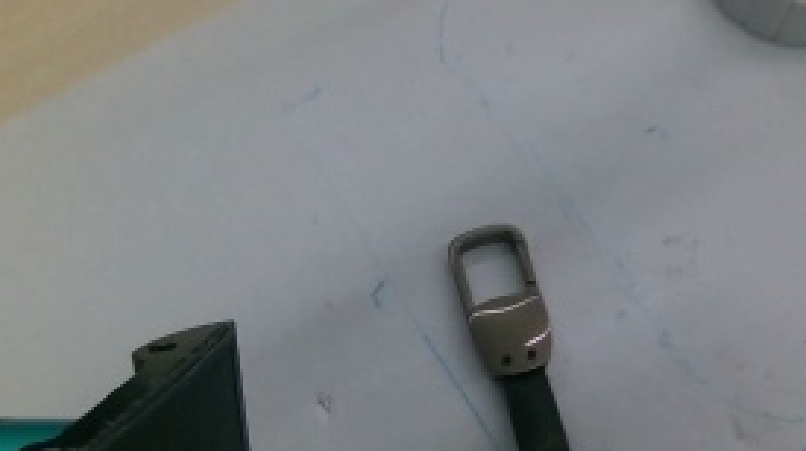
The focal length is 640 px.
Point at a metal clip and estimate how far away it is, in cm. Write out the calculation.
Location: (508, 320)
Opposite edges: (464, 312), (537, 289)
Apparent span = √((537 - 464)² + (312 - 289)²) = 77 px
Real span ≈ 2.0 cm
Distance = focal length · real span / apparent span = 640 · 2.0 / 77 = 16.6 cm
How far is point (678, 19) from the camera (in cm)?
19.6
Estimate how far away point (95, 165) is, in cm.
19.3
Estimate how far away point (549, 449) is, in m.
0.151
